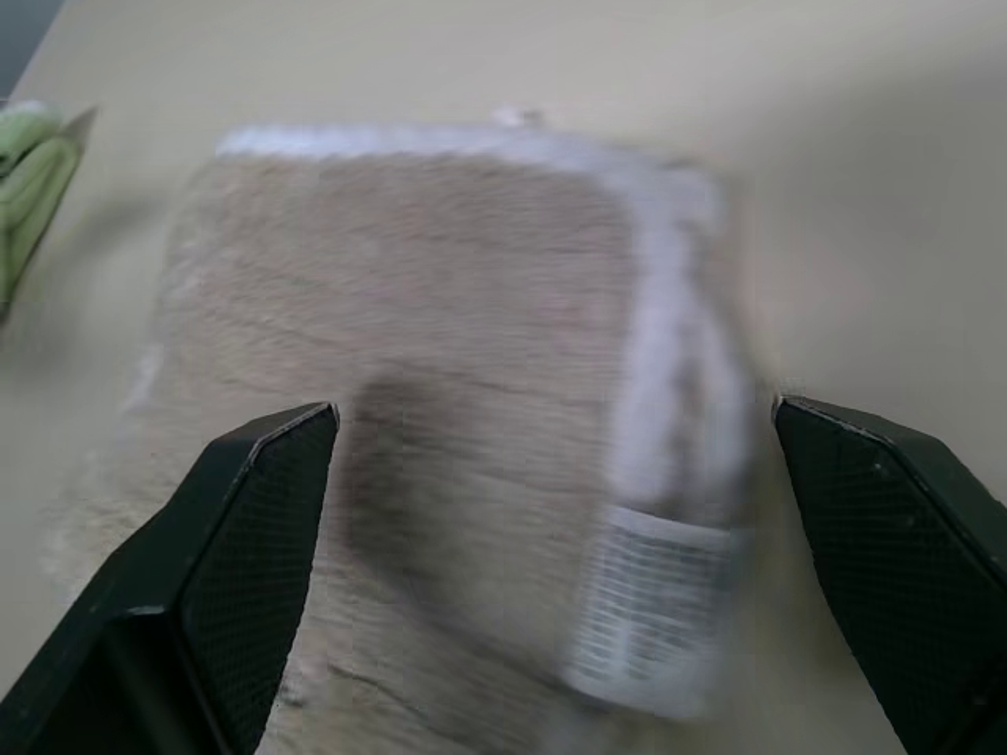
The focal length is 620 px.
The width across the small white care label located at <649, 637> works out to 2 centimeters.
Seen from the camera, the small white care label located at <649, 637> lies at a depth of 9 centimeters.
